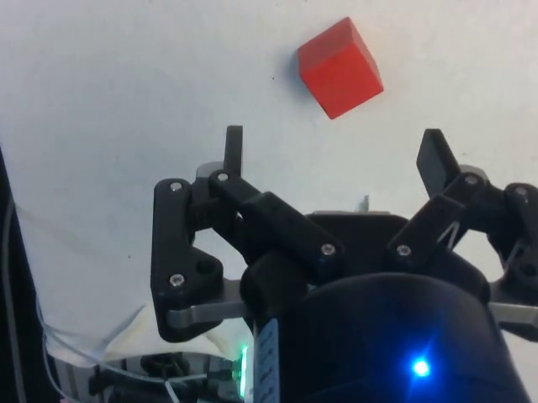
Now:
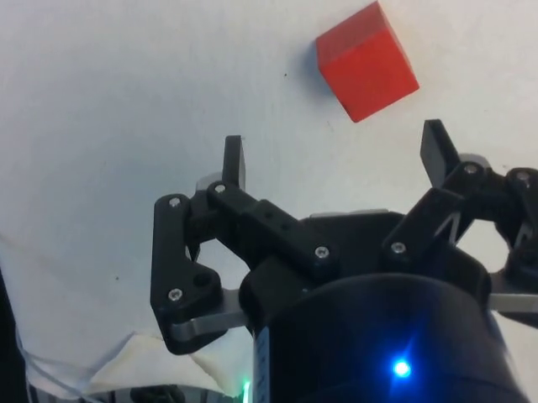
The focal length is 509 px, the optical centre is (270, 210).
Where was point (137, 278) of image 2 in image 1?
[146, 256]
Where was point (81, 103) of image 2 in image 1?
[98, 104]
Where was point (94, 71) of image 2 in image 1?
[109, 77]
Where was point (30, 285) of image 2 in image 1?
[51, 264]
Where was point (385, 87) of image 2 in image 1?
[355, 90]
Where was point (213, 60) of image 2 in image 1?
[212, 66]
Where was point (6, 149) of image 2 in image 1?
[32, 144]
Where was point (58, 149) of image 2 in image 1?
[77, 143]
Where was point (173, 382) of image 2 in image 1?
[178, 350]
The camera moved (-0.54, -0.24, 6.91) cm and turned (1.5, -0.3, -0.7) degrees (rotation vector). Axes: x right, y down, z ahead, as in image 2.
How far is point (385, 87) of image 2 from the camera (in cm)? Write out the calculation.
Match in image 1: (355, 90)
Lens distortion: small
Without the rotation = (355, 90) rotated by (-1.5, 0.3, 0.7) degrees = (359, 105)
Shift in x = 359 − 385 = -26 px
Pixels from centre = 359 − 270 = 89 px
Depth = (focal length × move right − pixels from centre × move ahead) ÷ shift = (509 × (-0.54) − 89 × 6.91) ÷ (-26) = (-274.86 − 614.99) ÷ (-26) = -889.85 ÷ (-26) = 34.2 cm
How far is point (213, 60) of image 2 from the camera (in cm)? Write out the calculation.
Match in image 1: (212, 66)
Lens distortion: small
Without the rotation = (212, 66) rotated by (-1.5, 0.3, 0.7) degrees = (217, 80)
Shift in y = 80 − 60 = 20 px
Pixels from centre = 80 − 210 = -130 px
Depth = (focal length × move down − pixels from centre × move ahead) ÷ shift = (509 × (-0.24) − (-130) × 6.91) ÷ 20 = (-122.16 − (-898.3)) ÷ 20 = 776.14 ÷ 20 = 38.8 cm
